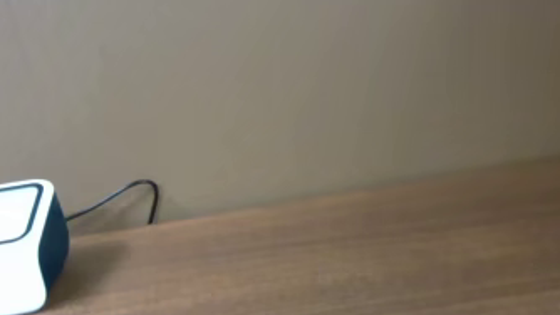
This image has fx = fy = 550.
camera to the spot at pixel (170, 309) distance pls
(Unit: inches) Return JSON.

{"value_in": 18.4}

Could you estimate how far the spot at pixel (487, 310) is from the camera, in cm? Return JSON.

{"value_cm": 39.3}

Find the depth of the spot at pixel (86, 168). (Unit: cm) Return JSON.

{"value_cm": 62.9}

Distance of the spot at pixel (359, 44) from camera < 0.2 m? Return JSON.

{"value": false}

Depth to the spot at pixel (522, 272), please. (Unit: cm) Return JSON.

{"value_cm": 43.1}

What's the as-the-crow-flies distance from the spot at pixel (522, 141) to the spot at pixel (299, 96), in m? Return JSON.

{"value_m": 0.277}

